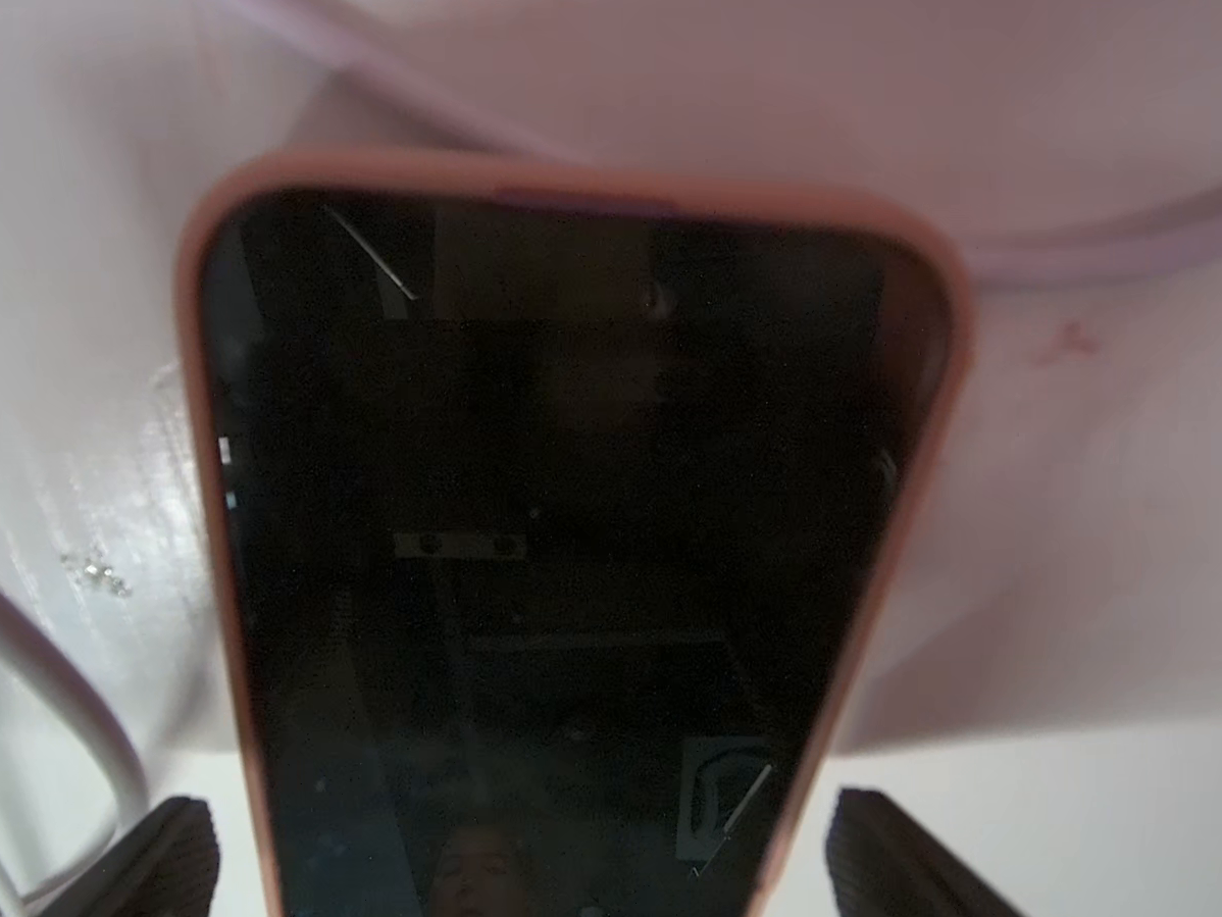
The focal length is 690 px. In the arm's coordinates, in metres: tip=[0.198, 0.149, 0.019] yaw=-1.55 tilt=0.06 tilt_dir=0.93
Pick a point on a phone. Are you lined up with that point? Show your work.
Phone: pixel (569, 403)
Spot straight below the gripper: (519, 820)
Gap right in the picture: about 0.004 m
Gap up in the picture: about 0.058 m
Picture right, in the arm's axes = (cos(yaw), sin(yaw)) = (cos(-1.55), sin(-1.55)) = (0.021, -1.000)
Picture up, in the arm's axes = (-sin(yaw), cos(yaw)) = (1.000, 0.021)
Move = gap right * picture right + gap up * picture up = 0.004 * (0.021, -1.000) + 0.058 * (1.000, 0.021) = (0.058, -0.003) m
New position = tip + move = (0.198, 0.149) + (0.058, -0.003) = (0.256, 0.146) m
Length of the move = sqrt(0.058^2 + (-0.003)^2) = 0.058 m
Lined up (within 0.02 m)? 0.058 >= 0.02, so no
